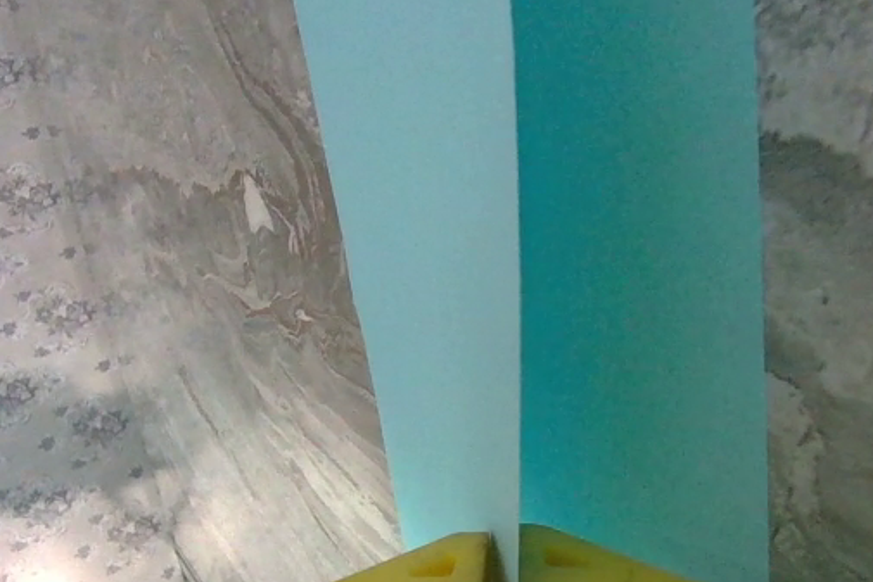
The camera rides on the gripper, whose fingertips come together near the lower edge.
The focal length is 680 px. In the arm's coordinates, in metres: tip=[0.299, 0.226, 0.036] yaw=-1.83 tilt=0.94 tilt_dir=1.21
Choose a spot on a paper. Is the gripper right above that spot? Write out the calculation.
Paper: pixel (595, 199)
Spot straight below the gripper: (594, 509)
Gap right in the image ≈ -0.001 m
Gap up in the image ≈ 0.047 m
Image right, in the arm's axes = (cos(yaw), sin(yaw)) = (cos(-1.83), sin(-1.83)) = (-0.256, -0.967)
Image up, in the arm's axes = (-sin(yaw), cos(yaw)) = (0.967, -0.256)
Move = gap right × image right + gap up × image up = -0.001 × (-0.256, -0.967) + 0.047 × (0.967, -0.256) = (0.046, -0.011) m
New position = tip + move = (0.299, 0.226) + (0.046, -0.011) = (0.345, 0.215) m
Length of the move = √(0.046² + (-0.011)²) = 0.047 m
Lined up (within 0.02 m)? 0.047 ≥ 0.02, so no
